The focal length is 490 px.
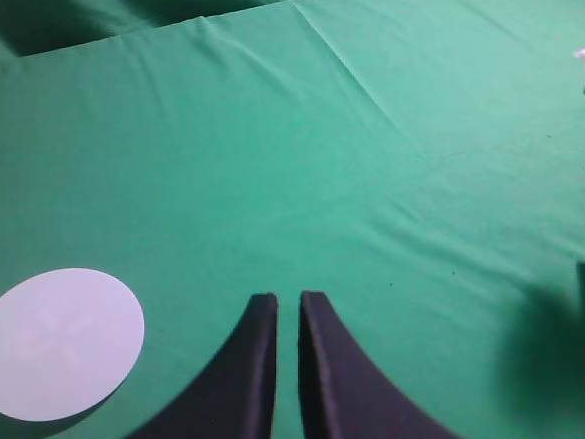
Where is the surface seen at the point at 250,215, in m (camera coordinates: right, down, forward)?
(-0.038, -0.004, 0.444)

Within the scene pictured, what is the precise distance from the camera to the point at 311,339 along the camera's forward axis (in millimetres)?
95

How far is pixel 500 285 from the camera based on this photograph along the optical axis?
0.400 m

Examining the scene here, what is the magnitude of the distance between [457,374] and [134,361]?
0.230 metres

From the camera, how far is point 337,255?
41.8 cm

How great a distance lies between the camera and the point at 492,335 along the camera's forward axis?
374mm

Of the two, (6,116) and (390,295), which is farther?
(6,116)

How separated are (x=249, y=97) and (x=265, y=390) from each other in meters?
0.497

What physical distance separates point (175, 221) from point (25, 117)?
23.1cm

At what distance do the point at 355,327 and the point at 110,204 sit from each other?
247 mm

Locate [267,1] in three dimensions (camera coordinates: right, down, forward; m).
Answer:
(-0.036, -0.311, 0.694)

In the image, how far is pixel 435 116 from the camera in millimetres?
529

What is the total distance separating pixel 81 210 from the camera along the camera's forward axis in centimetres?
44.7

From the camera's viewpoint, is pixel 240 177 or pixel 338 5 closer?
pixel 240 177

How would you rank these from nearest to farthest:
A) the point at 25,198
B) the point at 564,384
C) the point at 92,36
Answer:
the point at 564,384
the point at 25,198
the point at 92,36

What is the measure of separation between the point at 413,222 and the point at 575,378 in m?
0.164

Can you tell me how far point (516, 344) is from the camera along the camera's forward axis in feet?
1.213

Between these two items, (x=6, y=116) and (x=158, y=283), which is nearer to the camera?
(x=158, y=283)

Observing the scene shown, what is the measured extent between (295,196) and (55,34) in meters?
0.401

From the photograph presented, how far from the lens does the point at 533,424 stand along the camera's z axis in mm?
336

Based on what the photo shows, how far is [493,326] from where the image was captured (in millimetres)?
379

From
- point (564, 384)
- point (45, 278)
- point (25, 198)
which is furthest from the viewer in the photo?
point (25, 198)

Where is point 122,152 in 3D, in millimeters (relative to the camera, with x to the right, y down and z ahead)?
(-172, -68, 494)
